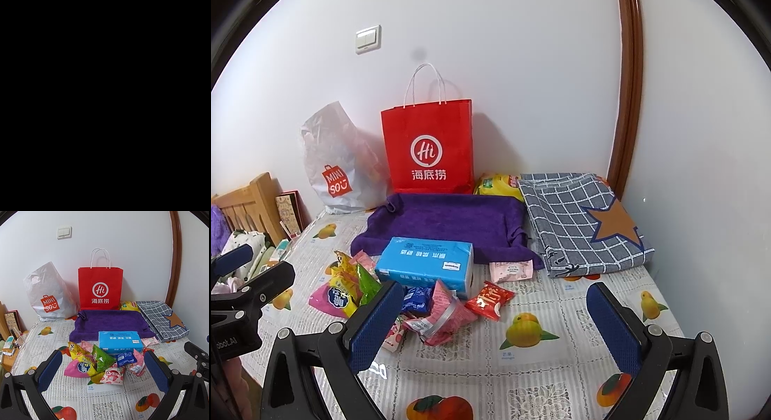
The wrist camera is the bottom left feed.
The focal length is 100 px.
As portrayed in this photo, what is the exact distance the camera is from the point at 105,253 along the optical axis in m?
0.517

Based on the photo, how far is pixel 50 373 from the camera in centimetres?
7.0

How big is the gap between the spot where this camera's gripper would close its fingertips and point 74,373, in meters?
0.167

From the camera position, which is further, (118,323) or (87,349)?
(118,323)

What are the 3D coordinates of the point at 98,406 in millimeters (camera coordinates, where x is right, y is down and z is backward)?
(-17, 239, -177)

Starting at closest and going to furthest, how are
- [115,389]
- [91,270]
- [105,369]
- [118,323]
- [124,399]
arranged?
1. [124,399]
2. [115,389]
3. [105,369]
4. [91,270]
5. [118,323]

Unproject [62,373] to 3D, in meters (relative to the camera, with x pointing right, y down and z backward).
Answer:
(-0.137, 0.185, -0.258)

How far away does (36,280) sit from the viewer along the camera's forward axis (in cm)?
34.7

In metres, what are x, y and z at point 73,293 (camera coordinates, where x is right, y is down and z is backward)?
(-0.200, -0.144, -0.612)

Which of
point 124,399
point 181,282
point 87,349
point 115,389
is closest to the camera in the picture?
point 124,399

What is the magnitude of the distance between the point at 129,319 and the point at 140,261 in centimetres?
39.6

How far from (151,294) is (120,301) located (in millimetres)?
266

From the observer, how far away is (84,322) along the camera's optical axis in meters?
0.497

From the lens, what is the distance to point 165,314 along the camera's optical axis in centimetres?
56.8

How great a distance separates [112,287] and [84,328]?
10.11 inches

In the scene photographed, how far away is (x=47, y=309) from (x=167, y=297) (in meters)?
0.881

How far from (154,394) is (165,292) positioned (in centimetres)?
74.7

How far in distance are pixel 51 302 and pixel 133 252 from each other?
575mm

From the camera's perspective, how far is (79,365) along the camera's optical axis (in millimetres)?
239

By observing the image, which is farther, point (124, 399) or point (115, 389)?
point (115, 389)

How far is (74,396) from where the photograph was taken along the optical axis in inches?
7.69

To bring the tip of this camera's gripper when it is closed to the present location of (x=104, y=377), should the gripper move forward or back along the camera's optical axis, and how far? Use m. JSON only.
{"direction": "forward", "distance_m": 0.126}

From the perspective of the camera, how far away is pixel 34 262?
452 mm

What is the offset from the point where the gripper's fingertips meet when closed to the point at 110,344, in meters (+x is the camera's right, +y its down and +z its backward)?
(0.023, 0.051, -0.187)

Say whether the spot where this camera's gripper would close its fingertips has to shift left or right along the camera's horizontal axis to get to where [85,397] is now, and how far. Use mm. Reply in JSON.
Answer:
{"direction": "left", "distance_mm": 51}

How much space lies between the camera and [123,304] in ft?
2.011

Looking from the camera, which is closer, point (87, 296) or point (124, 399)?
point (124, 399)
